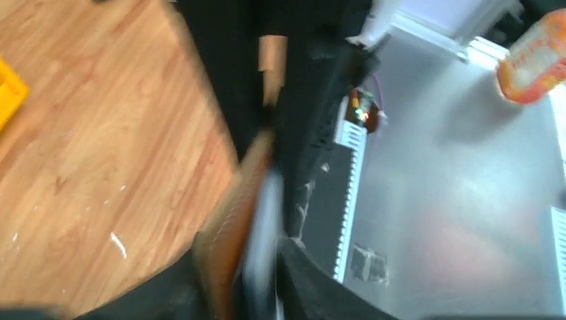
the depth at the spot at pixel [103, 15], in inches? 23.8
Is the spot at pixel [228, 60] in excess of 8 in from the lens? Nope
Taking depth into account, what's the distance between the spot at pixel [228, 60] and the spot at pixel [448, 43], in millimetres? 845
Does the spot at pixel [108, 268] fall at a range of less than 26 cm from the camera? Nope
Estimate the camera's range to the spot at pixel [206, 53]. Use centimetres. 11.3
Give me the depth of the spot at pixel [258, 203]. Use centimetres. 11.9
